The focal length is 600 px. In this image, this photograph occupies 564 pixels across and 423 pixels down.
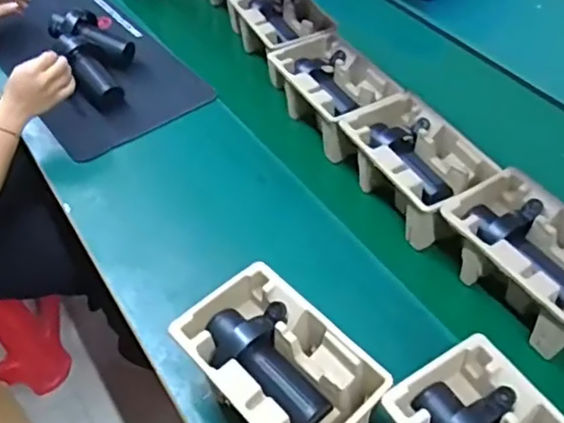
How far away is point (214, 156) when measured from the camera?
1.046 meters

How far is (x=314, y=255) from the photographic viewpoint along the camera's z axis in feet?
3.136

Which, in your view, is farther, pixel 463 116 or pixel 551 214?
pixel 463 116

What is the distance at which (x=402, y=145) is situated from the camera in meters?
0.958

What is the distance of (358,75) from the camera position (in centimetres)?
105.4

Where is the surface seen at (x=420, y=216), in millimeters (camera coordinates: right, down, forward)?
(198, 7, 854)

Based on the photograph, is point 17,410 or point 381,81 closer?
point 381,81

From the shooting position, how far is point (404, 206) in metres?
0.881

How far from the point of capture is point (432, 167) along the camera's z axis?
2.954 feet

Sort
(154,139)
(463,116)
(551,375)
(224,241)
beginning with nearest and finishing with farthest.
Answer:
(551,375)
(224,241)
(154,139)
(463,116)

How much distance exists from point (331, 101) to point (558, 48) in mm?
807

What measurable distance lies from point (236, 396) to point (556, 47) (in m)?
1.268

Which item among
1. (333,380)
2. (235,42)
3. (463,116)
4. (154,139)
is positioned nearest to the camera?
(333,380)

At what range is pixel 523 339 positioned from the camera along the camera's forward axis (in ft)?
2.650

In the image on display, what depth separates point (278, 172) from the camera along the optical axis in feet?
3.311

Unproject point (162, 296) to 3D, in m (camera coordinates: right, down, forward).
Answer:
(-0.174, 0.124, 0.869)

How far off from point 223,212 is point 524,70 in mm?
942

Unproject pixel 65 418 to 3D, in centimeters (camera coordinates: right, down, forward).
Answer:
(-53.7, 51.5, 147.9)

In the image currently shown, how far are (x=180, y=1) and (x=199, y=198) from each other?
0.736m

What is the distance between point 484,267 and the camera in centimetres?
79.8

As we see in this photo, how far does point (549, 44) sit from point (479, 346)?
109.4cm

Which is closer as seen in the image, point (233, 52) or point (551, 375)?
point (551, 375)

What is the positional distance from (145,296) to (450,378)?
1.428 ft
